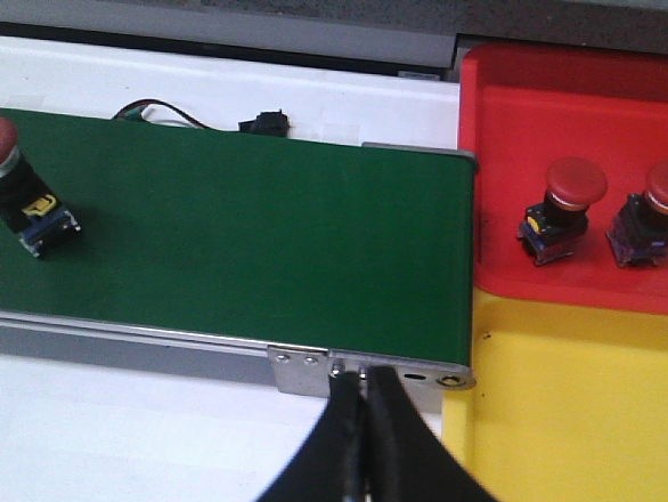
Trimming one side off the image so that the yellow tray at (591, 424) stays in, which side goes, the left or right? Return JSON.

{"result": "left"}

Would a small move of the gripper to the camera's left take it farther from the red button at (576, 181)? Return JSON.

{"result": "yes"}

Would the red button at (576, 181) survive a crop that discards everything to the left of the gripper? Return JSON.

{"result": "yes"}

Which side, right or left, should the arm veer to avoid clipping the yellow tray at (591, 424)? Return JSON.

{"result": "left"}

